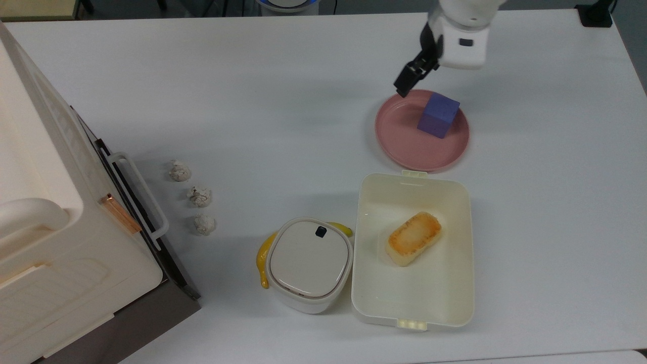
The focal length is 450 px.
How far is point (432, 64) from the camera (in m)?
0.76
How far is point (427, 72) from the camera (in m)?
0.77
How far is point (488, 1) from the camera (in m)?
0.59
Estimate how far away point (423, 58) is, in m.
0.74
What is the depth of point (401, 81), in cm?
78.4
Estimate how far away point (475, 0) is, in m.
0.59
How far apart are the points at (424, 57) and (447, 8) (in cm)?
11.6
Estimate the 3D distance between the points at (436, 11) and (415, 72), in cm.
10.9
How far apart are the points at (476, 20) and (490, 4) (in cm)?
3.4
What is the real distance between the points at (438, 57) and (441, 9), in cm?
6.6
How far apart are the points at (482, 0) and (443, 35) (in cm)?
7.4
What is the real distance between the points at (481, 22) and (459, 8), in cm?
4.0
